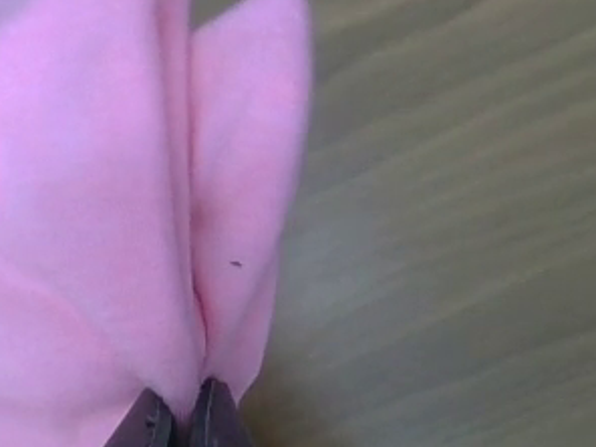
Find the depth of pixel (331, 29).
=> 23.8 cm or so.
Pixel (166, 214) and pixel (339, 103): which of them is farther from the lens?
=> Pixel (339, 103) lies farther out.
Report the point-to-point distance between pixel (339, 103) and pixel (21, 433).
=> Approximately 12.7 cm.
